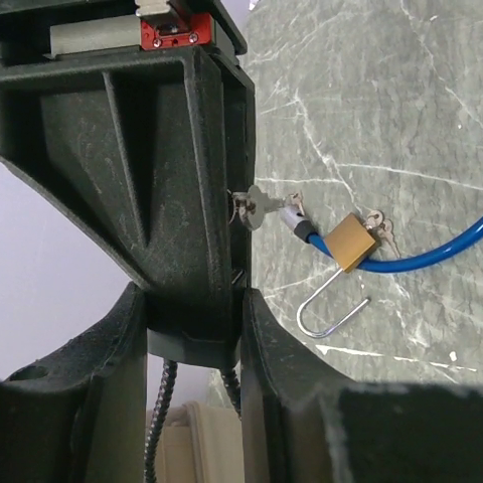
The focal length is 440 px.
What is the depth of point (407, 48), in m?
0.458
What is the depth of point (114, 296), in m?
0.686
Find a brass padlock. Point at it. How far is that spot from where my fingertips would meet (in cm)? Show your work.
Where the fingertips would meet: at (203, 295), depth ~ 14.9 cm
Brass padlock: at (350, 242), depth ~ 46.1 cm
Forward = object depth - fingertip depth = 46.1 - 14.9 = 31.2 cm
Right of the fingertips ~ 14.3 cm
Down from the fingertips ~ -2.0 cm
Distance = sqrt(forward**2 + right**2 + down**2) = sqrt(31.2**2 + 14.3**2 + (-2.0)**2) = 34.4 cm
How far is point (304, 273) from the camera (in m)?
0.557
